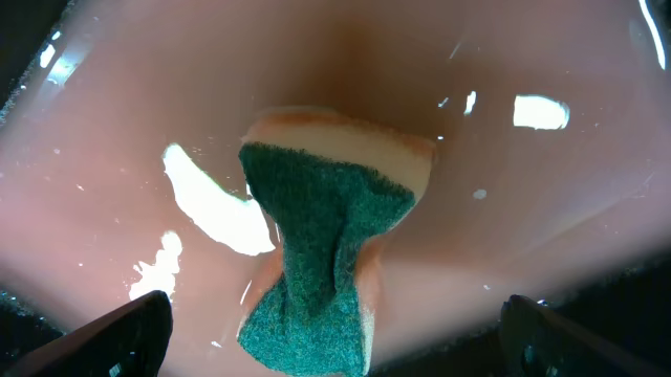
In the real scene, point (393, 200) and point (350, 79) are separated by 4 cm, point to point.
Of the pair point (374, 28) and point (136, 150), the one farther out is point (136, 150).
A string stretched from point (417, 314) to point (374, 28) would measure 11 cm.
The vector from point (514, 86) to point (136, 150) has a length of 12 cm.
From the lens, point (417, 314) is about 14 cm away.
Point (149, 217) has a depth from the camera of 13 cm.
